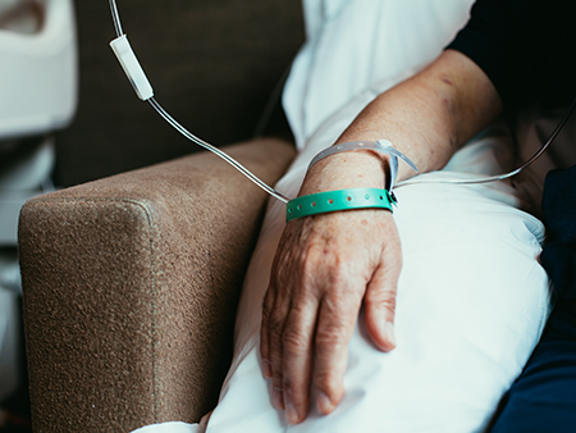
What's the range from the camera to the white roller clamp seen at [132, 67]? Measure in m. Looks like 0.413 meters.
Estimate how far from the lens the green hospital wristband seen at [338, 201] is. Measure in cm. Maybe 38.1 centimeters.
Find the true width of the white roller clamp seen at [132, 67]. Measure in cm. Just about 1.1 centimeters.
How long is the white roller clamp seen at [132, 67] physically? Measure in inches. 1.9 inches, roughly.
